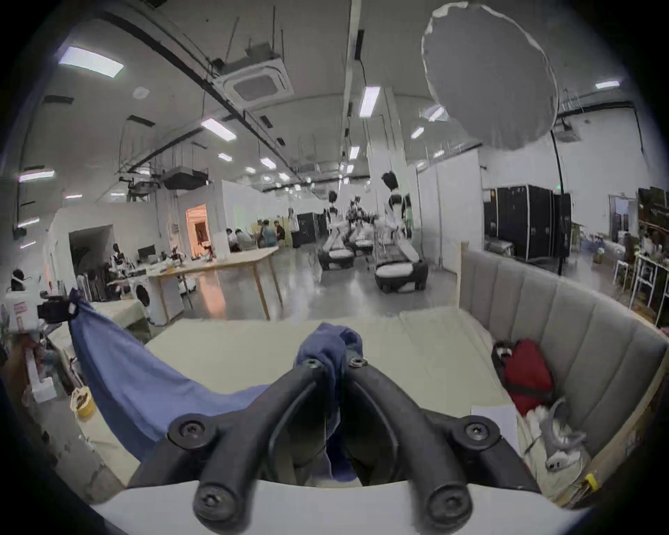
Of the two, pixel <424, 121> and pixel <265, 133>, which is closest to the camera?
Answer: pixel <424, 121>
Of the two, pixel <286, 234> and pixel <477, 123>, which is closest to the camera?
Answer: pixel <477, 123>
Of the two, pixel <388, 155> and pixel <191, 233>, which is closest to the camera?
Answer: pixel <388, 155>
Range to pixel <201, 164>, in centimeters?
Answer: 632 cm
